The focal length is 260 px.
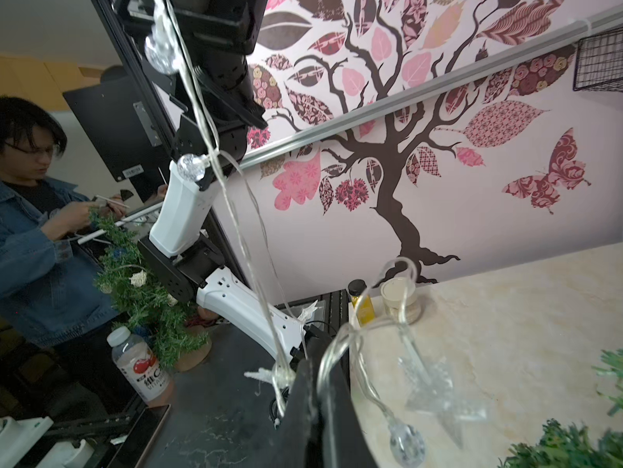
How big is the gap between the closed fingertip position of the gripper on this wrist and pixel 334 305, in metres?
0.663

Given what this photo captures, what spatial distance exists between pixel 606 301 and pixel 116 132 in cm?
116.5

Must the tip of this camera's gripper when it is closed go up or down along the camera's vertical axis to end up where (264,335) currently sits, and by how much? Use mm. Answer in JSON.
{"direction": "down", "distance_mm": 107}

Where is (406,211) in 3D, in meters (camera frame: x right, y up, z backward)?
(0.250, 0.056, -0.679)

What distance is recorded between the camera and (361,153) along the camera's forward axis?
631mm

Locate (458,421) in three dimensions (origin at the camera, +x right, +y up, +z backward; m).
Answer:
(0.226, -0.267, -0.403)

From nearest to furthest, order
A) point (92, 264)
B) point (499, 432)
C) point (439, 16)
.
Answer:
point (499, 432) → point (439, 16) → point (92, 264)

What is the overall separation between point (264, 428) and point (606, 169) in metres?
0.915

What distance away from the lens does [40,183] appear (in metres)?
0.952

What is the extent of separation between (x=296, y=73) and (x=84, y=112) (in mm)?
535

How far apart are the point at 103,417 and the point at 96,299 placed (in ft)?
1.504

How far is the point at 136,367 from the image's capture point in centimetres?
60.7

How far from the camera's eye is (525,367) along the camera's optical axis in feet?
1.455

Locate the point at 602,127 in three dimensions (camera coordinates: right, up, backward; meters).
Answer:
(0.641, 0.218, -0.546)

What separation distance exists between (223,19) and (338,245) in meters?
0.602

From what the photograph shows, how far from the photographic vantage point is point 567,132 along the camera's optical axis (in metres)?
0.558

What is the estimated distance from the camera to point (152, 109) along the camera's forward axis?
0.615m

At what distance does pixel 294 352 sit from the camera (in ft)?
1.404

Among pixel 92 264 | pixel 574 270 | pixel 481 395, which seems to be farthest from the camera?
pixel 92 264

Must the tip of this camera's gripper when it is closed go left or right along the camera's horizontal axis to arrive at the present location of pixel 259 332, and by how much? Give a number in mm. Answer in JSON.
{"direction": "left", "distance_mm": 89}

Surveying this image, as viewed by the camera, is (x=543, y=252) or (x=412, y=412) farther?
(x=543, y=252)

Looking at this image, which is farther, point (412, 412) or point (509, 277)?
point (509, 277)

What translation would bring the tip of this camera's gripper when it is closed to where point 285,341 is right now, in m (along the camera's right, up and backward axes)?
(-0.045, -0.115, -0.337)

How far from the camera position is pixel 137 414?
2.097ft

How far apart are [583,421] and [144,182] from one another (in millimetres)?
1068

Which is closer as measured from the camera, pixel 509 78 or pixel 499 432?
pixel 499 432

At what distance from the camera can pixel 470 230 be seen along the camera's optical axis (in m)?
0.678
